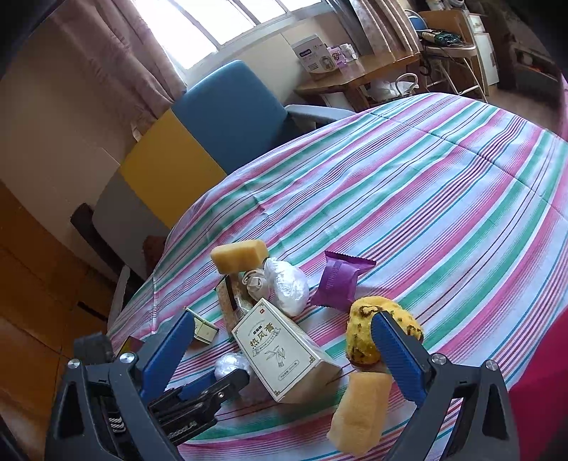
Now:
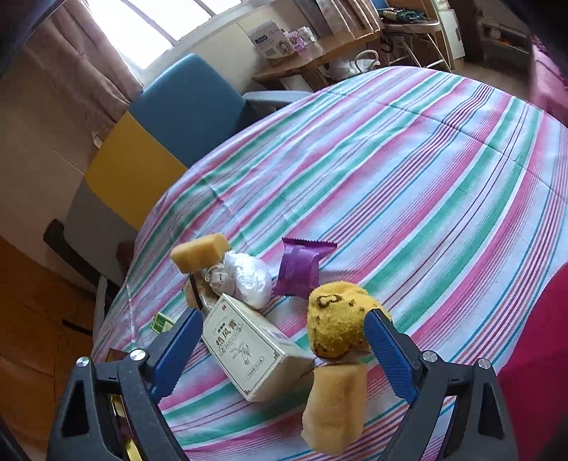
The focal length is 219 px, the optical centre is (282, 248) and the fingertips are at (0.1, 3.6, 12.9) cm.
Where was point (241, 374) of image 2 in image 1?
[273, 375]
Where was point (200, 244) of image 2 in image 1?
[241, 248]
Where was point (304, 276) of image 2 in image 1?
[343, 289]
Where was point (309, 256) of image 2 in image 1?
[350, 271]
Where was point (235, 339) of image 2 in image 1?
[271, 341]
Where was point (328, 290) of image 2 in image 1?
[369, 301]
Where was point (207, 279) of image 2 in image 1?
[244, 282]
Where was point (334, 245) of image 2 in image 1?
[373, 263]
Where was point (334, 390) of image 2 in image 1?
[368, 391]
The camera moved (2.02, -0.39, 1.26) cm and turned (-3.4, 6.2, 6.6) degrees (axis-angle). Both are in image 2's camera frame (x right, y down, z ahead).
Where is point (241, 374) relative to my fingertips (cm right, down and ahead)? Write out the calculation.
In image 1: (273, 375)
Lens distortion: too large to triangulate
Depth ≈ 15.3 cm
Right of the camera ≈ -3.3 cm
Down from the camera ≈ 10.2 cm
Offset = (right, down, depth) - fingertips = (-3.3, 10.2, 15.3) - (0.1, 3.6, 12.9) = (-3.4, 6.6, 2.4) cm
Would the fingertips close on that exact spot? no
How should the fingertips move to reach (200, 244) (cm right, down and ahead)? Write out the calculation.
In image 1: (241, 248)
Lens distortion: too large to triangulate
Depth ≈ 26.5 cm
Right of the camera ≈ -10.4 cm
Down from the camera ≈ -0.4 cm
Offset = (right, down, depth) - fingertips = (-10.4, -0.4, 26.5) - (0.1, 3.6, 12.9) = (-10.5, -4.0, 13.6) cm
Would the fingertips close on that exact spot? no
